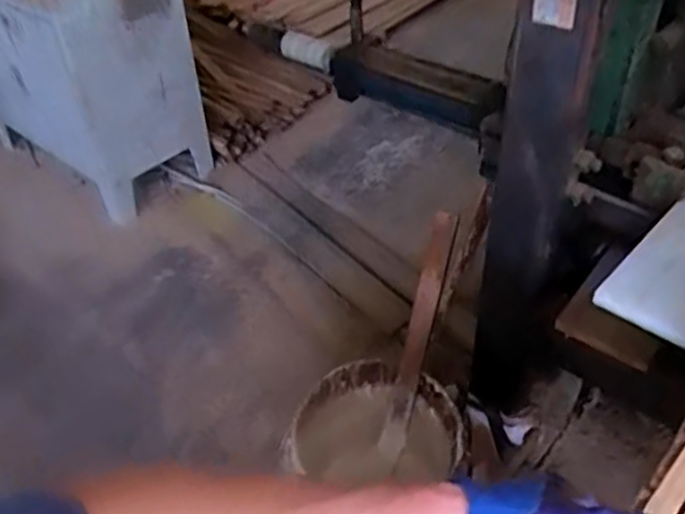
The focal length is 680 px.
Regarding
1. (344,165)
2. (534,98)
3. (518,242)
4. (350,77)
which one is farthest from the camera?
(344,165)

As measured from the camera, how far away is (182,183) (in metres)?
2.319

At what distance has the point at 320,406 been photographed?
120.9 centimetres

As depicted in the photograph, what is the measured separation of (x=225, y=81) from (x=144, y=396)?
131.6 centimetres

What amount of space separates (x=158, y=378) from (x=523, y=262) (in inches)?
44.12

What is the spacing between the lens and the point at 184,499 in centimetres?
36.7

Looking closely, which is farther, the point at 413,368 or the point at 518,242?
the point at 413,368

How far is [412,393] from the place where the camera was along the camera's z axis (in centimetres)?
117.6

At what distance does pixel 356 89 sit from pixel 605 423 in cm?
97.2

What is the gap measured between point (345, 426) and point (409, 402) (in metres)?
0.136

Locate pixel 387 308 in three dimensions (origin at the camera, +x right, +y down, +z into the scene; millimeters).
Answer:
(119, 138, 1822)

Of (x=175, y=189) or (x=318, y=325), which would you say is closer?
(x=318, y=325)

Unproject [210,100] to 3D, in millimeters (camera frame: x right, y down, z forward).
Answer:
(-438, -520, 2252)

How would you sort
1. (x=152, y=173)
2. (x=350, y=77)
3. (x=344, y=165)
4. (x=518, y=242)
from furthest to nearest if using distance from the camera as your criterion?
(x=344, y=165) → (x=152, y=173) → (x=350, y=77) → (x=518, y=242)

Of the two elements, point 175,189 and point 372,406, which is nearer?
point 372,406

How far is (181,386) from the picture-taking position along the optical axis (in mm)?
1807

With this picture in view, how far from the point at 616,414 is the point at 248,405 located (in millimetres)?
870

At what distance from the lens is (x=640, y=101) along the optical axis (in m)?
0.993

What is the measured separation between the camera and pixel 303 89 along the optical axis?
253.2 cm

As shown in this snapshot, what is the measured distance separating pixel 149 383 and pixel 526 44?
132.8cm

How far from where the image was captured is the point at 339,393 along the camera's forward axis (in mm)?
1210

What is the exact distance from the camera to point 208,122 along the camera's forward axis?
2222mm

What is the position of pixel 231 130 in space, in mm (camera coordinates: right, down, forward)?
(-381, -434, 2324)
